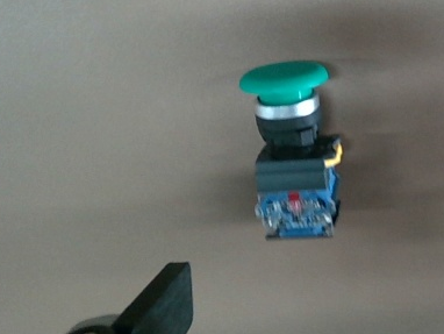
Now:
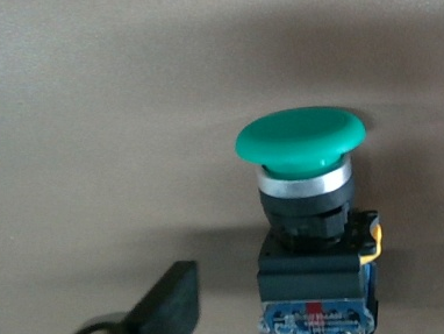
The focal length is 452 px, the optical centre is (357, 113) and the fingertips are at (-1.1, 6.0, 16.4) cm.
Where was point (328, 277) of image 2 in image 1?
[303, 175]
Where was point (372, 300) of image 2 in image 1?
[335, 195]
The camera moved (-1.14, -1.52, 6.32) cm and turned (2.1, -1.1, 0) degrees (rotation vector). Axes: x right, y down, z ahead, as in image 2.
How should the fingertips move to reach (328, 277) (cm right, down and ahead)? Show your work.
Same point in image 1: (303, 175)
Lens distortion: small
Corrected for the turn = (303, 175) rotated by (-2.1, 1.1, 0) degrees = (312, 192)
Disparity in y = 192 - 277 = -85 px
Pixels from centre = 192 - 113 = 79 px
Depth = (focal length × move down - pixels from centre × move ahead) / disparity = (452 × (-1.52) - 79 × 6.32) / (-85) = (-687.04 - 499.28) / (-85) = -1186.32 / (-85) = 14.0 cm
Right of the camera = (x - centre x) × depth / focal length = (328 - 357) × 14.0 / 452 = -0.9 cm
Down from the camera = (y - centre y) × depth / focal length = (277 - 113) × 14.0 / 452 = 5.1 cm
Offset = (right, down, depth) - fingertips = (-0.9, 5.1, 14.0) - (-1.1, 6.0, 16.4) = (0.2, -0.9, -2.4) cm
Is that point where the fingertips would close? maybe
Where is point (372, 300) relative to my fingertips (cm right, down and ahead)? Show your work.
Same point in image 1: (335, 195)
Lens distortion: small
Corrected for the turn = (335, 195) rotated by (-2.1, 1.1, 0) degrees = (344, 212)
Disparity in y = 212 - 300 = -88 px
Pixels from centre = 212 - 113 = 99 px
Depth = (focal length × move down - pixels from centre × move ahead) / disparity = (452 × (-1.52) - 99 × 6.32) / (-88) = (-687.04 - 625.68) / (-88) = -1312.72 / (-88) = 14.9 cm
Right of the camera = (x - centre x) × depth / focal length = (372 - 357) × 14.9 / 452 = 0.5 cm
Down from the camera = (y - centre y) × depth / focal length = (300 - 113) × 14.9 / 452 = 6.2 cm
Offset = (right, down, depth) - fingertips = (0.5, 6.2, 14.9) - (-1.1, 6.0, 16.4) = (1.6, 0.2, -1.5) cm
Is that point where the fingertips would close? yes
